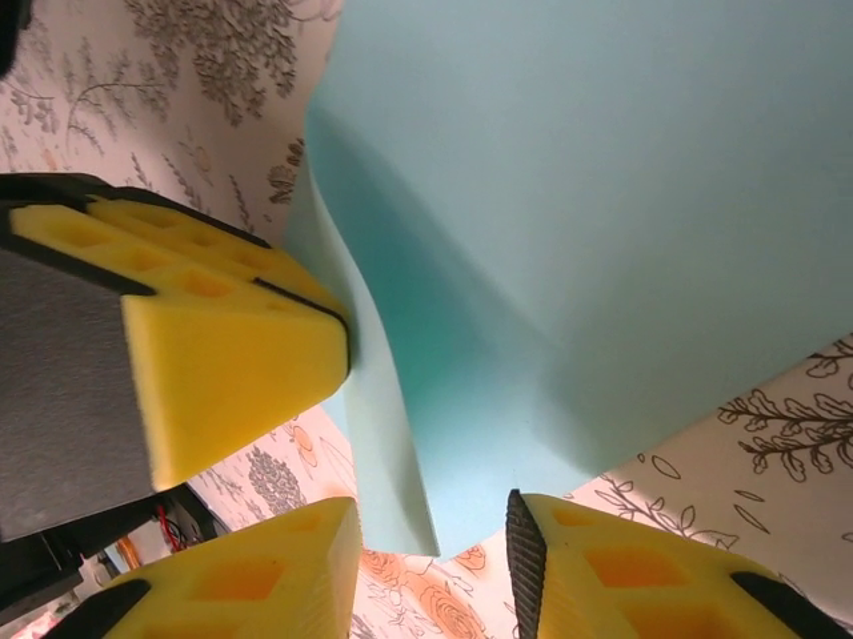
[request] Please estimate how far the sheet located at [600, 200] lies ahead of the gripper tips along its pointing axis.
[reply] 0.9 centimeters.
[request] The sheet located at [600, 200] is on the left or the right of the end effector?
1) left
2) right
[reply] 2) right
[request] in gripper frame, up/down to the sheet located at [600, 200]?
1) 5.5 centimeters down
2) 5.5 centimeters up
[reply] 2) 5.5 centimeters up
